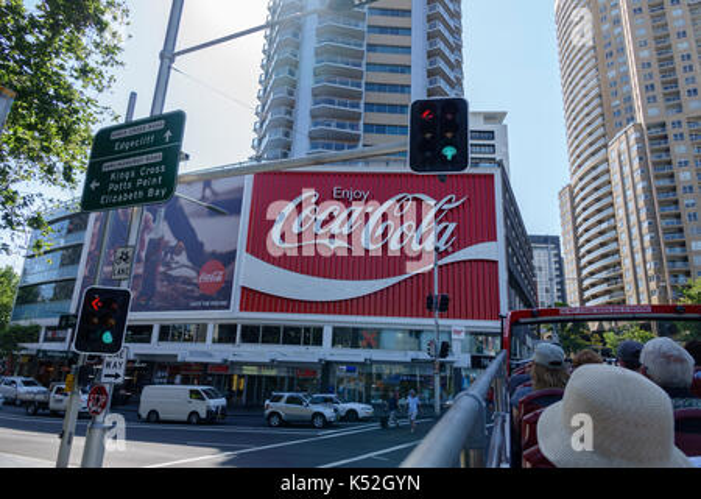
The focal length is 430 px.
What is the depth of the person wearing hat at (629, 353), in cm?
377.3
